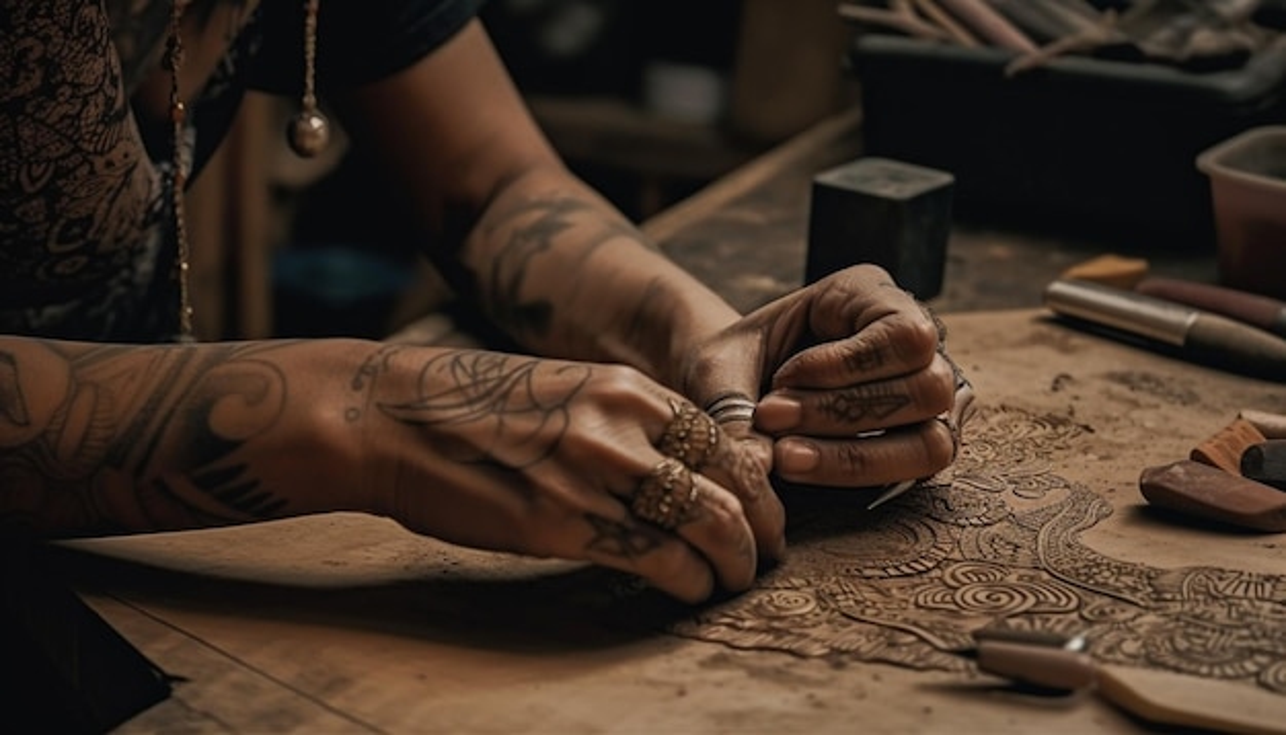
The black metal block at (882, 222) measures 6.0 cm across.
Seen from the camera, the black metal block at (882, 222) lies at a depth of 116.0 cm.
